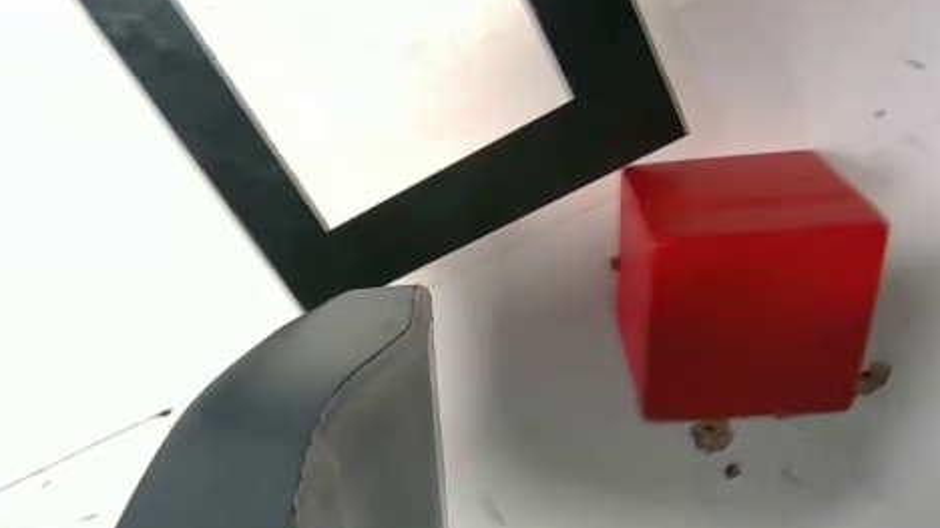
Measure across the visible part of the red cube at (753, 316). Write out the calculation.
True size ≈ 5.4 cm
Endpoints: (744, 154), (760, 417)
Size in the image = √((760 - 744)² + (417 - 154)²) = 263 px
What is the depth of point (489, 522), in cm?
22.6
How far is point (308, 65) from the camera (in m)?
0.162
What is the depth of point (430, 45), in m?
0.158
